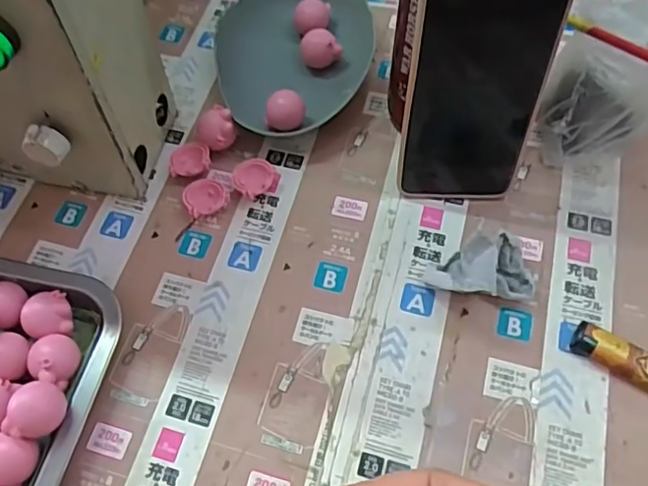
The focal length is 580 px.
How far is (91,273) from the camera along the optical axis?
1.252ft

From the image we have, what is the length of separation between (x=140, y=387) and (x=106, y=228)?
11.7cm

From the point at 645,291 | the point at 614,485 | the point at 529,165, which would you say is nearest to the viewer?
the point at 614,485

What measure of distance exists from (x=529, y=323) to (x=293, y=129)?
0.209m

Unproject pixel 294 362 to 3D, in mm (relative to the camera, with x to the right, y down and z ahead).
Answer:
(-18, 73, 355)

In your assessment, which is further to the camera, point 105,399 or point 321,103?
point 321,103

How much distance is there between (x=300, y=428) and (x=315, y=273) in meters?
0.099

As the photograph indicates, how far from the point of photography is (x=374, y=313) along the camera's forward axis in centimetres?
37.2

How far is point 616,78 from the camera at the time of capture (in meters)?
0.370

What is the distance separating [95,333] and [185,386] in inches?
2.50

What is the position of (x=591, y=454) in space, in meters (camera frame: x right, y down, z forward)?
(0.147, 0.116, 0.331)

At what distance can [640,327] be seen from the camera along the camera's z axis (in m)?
0.366

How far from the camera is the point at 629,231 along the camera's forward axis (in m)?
0.398

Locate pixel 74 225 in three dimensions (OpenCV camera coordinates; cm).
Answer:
(-17.6, -1.2, 40.0)

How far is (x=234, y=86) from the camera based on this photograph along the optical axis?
440 millimetres

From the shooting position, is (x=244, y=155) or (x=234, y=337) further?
(x=244, y=155)

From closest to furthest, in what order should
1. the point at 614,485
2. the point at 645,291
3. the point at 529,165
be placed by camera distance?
the point at 614,485
the point at 645,291
the point at 529,165

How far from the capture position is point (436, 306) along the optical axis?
374 mm

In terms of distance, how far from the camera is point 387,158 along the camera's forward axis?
42.9 centimetres

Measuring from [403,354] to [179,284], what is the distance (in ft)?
0.494

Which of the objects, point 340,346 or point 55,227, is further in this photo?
point 55,227

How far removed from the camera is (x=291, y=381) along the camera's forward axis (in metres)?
0.350

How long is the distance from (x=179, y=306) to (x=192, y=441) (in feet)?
0.281
